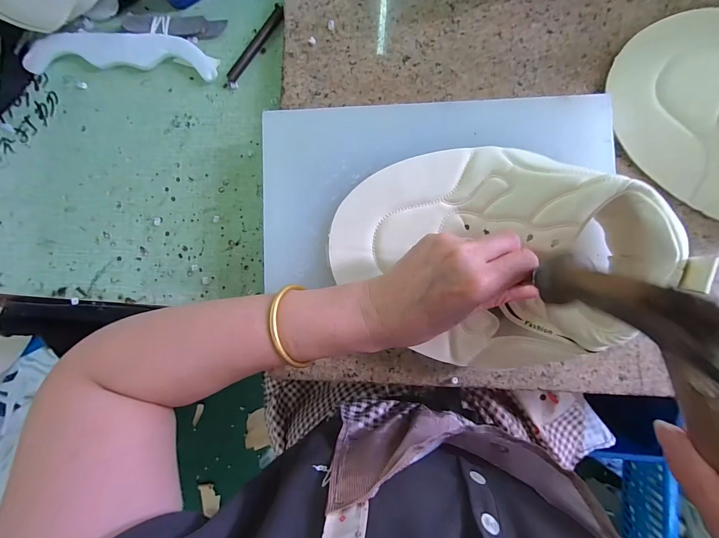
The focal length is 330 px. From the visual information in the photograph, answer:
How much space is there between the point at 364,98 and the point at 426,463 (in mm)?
311

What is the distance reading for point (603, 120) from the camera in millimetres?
277

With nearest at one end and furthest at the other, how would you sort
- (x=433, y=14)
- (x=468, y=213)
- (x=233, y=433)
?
1. (x=468, y=213)
2. (x=433, y=14)
3. (x=233, y=433)

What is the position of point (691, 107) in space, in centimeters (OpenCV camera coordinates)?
(27.6, -13.5, 27.5)

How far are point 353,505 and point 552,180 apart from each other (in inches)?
9.85

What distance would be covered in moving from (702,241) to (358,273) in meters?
0.310

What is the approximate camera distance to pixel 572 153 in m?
0.276

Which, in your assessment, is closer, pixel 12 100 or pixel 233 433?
pixel 12 100

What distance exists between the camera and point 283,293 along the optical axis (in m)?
0.235

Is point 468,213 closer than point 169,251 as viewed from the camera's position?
Yes

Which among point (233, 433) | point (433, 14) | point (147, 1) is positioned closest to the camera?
point (433, 14)

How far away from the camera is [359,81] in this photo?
313 millimetres

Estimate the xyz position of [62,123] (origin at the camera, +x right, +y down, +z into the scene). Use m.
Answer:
(-0.304, -0.149, 0.338)

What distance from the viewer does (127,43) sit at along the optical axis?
1.085ft

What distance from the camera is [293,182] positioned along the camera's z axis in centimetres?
28.5

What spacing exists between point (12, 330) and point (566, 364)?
547mm

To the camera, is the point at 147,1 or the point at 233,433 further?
the point at 233,433

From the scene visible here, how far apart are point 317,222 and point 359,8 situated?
0.216m

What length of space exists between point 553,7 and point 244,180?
1.105ft

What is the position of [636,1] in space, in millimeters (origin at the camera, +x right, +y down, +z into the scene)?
(255, -247, 305)

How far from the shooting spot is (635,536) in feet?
1.335

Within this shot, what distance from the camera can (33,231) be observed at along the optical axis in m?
0.335

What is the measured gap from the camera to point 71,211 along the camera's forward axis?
1.095 ft
